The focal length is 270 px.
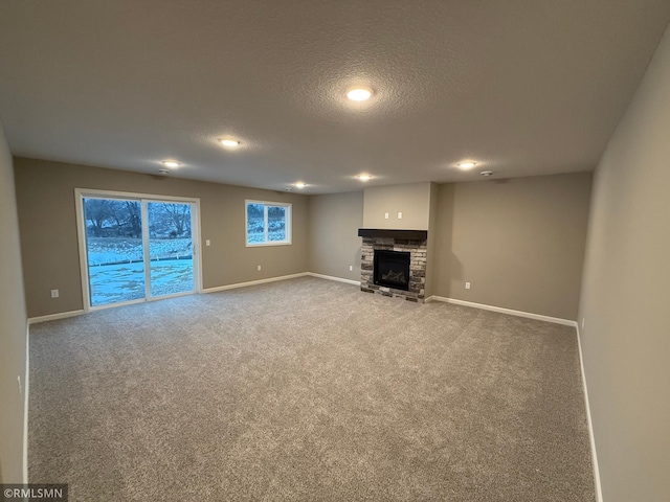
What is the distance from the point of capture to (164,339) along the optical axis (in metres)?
3.54

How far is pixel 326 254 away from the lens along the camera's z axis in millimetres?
7535

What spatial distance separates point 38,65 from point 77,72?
166 millimetres

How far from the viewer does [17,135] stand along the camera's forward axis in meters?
2.78

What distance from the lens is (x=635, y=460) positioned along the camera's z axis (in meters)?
1.11

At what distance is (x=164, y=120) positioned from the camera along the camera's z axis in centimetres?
233

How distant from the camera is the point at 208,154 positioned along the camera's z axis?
11.3 ft

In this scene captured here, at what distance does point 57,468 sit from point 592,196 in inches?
239

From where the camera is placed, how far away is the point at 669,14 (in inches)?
41.9

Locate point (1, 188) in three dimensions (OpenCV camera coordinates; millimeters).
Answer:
(-2569, -480, 2111)

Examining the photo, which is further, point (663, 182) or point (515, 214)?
point (515, 214)

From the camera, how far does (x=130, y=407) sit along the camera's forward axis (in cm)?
225

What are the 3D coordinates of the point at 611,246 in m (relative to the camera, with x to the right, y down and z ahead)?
(2.05, -0.03, 2.03)

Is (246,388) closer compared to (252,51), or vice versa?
(252,51)

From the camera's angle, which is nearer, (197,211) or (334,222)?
(197,211)

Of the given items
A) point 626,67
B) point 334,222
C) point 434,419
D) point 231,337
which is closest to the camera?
point 626,67

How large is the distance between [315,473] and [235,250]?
17.5ft

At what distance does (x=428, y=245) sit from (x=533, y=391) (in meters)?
3.11

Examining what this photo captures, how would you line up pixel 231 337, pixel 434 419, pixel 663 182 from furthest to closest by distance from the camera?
pixel 231 337, pixel 434 419, pixel 663 182

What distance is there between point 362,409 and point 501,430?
105 centimetres

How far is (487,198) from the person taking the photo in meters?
4.91

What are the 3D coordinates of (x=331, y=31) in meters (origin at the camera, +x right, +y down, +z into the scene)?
(-0.02, -0.96, 1.20)

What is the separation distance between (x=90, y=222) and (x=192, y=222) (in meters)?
1.58
